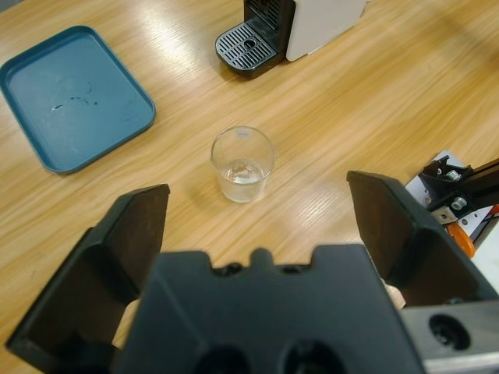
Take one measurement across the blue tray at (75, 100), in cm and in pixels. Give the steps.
Physical size ≈ 17.3 cm
Opposite edges: (22, 127), (124, 68)
Size in pixels = √((124 − 22)² + (127 − 68)²) = 118 px
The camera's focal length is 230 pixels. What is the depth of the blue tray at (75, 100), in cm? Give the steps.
Depth = focal length × physical size / size in pixels = 230 × 17.3 / 118 = 33.7 cm
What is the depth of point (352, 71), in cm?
40.3
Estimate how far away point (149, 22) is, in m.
0.400
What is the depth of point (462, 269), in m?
0.063
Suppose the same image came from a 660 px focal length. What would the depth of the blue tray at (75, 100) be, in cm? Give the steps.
Depth = focal length × physical size / size in pixels = 660 × 17.3 / 118 = 96.8 cm
